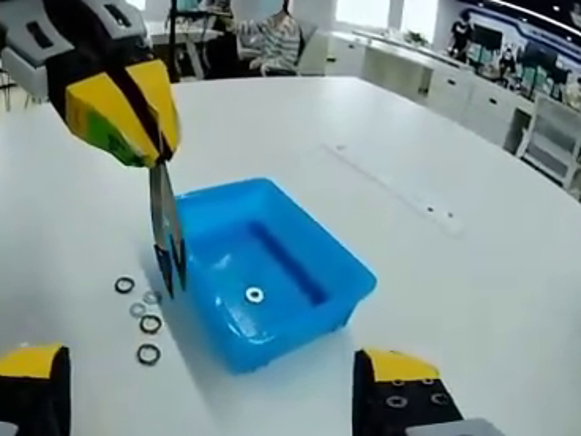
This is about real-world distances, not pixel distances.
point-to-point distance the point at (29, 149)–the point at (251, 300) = 18.1 inches.
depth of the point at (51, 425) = 3.1 inches.
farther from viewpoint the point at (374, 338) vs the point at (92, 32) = The point at (374, 338).
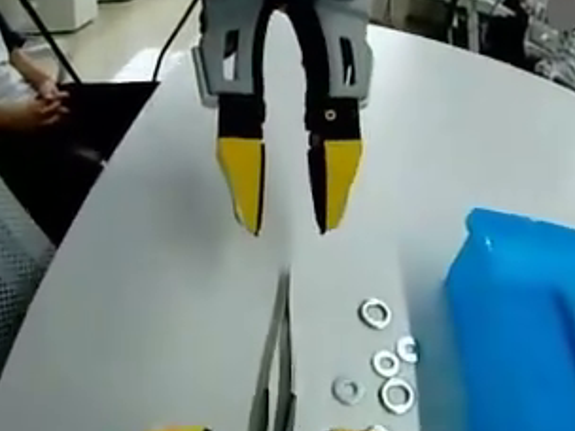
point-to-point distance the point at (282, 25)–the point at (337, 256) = 19.6 inches.
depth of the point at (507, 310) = 8.9 inches.
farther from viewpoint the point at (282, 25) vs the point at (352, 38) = The point at (282, 25).
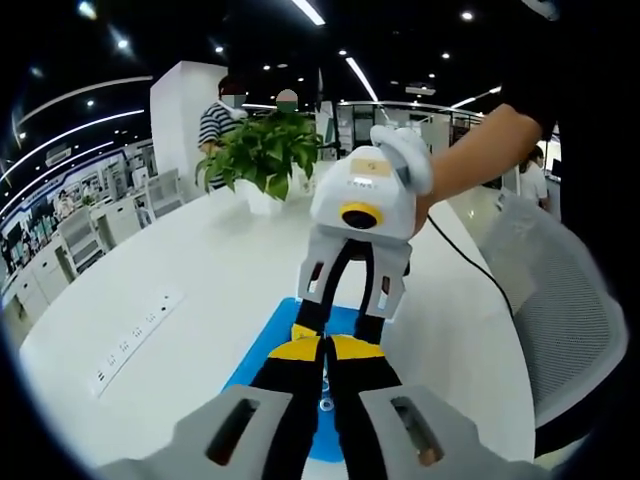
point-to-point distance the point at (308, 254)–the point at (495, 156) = 9.4 inches.
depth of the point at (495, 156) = 6.7 inches.
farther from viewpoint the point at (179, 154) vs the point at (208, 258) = The point at (179, 154).
